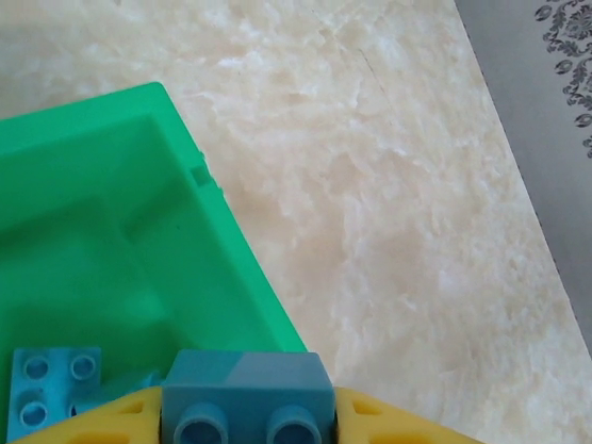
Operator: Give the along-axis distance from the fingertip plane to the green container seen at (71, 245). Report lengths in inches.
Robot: 4.0 inches ahead.
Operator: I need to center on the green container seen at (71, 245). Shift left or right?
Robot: My answer: left.
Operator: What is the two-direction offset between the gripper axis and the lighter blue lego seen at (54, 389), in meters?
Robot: Shift 0.072 meters to the left and 0.040 meters down.
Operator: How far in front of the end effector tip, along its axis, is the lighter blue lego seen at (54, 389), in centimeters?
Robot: Something like 4.9 centimeters.
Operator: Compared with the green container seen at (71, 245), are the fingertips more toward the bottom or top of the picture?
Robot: The fingertips are nearer the bottom of the picture than the green container seen at (71, 245).
